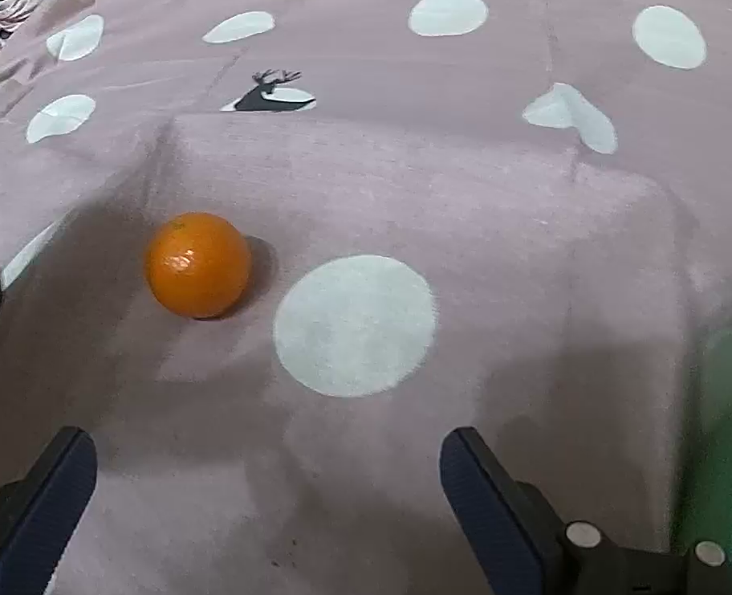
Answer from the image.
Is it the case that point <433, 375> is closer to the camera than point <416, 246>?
yep
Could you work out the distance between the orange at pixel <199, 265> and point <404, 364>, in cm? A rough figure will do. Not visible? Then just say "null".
9 cm
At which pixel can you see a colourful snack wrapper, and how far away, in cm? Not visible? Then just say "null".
null
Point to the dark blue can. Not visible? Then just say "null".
null
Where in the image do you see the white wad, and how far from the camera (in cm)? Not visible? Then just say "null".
null
